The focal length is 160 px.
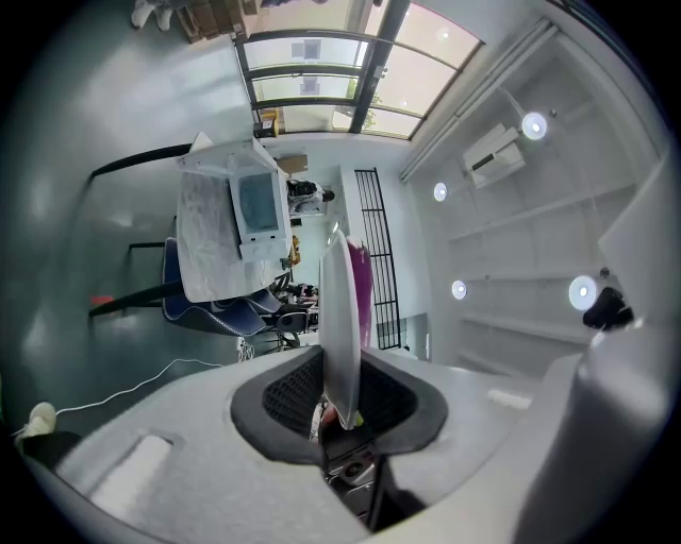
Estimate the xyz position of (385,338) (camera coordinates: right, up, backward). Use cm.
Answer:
(147.8, -217.7, -469.1)

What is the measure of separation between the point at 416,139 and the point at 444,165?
1.210 m

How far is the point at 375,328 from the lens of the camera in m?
4.588

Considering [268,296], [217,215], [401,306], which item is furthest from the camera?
[401,306]

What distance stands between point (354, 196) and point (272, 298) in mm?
4479

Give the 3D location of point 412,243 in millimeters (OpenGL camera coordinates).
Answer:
(2459, 847, -5041)

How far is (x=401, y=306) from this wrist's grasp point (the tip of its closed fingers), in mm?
5274

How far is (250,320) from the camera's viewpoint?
759 millimetres

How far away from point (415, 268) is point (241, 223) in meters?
5.244

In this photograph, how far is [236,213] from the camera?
66.6 cm

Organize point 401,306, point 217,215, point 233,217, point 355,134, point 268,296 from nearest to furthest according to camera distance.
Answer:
point 217,215 < point 233,217 < point 268,296 < point 355,134 < point 401,306

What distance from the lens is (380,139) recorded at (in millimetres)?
3836

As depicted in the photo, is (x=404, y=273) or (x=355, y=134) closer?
(x=355, y=134)

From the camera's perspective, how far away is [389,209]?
16.476 ft

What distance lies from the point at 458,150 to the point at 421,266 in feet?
12.465

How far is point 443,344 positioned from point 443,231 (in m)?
3.989

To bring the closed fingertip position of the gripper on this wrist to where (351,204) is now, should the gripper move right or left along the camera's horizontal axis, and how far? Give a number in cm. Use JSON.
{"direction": "right", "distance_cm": 39.8}

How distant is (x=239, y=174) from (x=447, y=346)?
22.193ft

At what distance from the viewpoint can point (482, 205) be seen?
3269 millimetres

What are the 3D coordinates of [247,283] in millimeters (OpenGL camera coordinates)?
(-499, -77, -812)

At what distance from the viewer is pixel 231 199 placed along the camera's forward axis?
0.657 meters

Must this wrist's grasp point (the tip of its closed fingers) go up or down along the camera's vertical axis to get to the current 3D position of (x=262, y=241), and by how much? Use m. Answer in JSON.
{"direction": "up", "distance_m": 0.188}

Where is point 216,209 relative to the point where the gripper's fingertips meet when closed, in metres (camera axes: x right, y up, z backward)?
(-0.495, 0.291, -0.421)

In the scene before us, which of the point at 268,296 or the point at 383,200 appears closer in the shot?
the point at 268,296

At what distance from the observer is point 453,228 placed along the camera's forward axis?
443.2 centimetres

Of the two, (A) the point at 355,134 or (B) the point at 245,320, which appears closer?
(B) the point at 245,320

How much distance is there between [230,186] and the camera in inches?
24.01
